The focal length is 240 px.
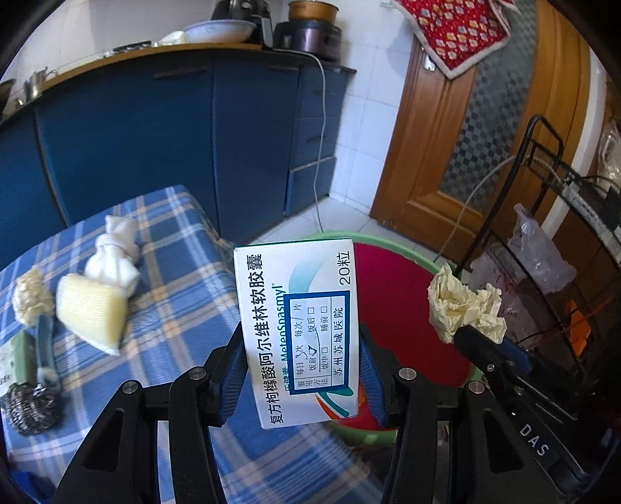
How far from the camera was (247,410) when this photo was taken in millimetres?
125

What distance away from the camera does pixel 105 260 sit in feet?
0.50

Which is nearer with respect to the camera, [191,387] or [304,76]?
[191,387]

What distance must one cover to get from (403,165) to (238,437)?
1167mm

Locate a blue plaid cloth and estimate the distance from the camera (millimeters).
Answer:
(175,271), 195 millimeters

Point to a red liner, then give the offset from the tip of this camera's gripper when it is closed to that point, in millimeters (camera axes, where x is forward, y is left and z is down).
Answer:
[392, 295], offset (195, -126, 9)

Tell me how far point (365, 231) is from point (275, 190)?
0.52 meters

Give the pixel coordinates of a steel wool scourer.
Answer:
[33,407]

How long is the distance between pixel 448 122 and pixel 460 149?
0.446ft

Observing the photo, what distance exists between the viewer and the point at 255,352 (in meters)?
0.10

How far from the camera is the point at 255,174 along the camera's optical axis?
836mm

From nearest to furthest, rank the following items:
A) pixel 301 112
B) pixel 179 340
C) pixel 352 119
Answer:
pixel 179 340, pixel 301 112, pixel 352 119

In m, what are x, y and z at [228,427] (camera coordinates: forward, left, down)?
(0.115, 0.047, 0.099)

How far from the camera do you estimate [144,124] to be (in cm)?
39.7

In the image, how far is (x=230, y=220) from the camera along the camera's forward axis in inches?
33.83

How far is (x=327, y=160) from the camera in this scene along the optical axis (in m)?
1.19

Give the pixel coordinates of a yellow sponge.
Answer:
(91, 310)

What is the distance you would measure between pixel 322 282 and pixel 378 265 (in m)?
0.24

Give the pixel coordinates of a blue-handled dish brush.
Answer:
(44,342)

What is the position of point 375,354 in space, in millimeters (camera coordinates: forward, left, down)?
(91, -29, 37)

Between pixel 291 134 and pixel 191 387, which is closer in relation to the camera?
pixel 191 387

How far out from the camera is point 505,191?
0.34 meters

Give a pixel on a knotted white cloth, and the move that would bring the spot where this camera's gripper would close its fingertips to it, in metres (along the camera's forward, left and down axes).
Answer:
(115,252), offset (0.028, 0.163, -0.045)
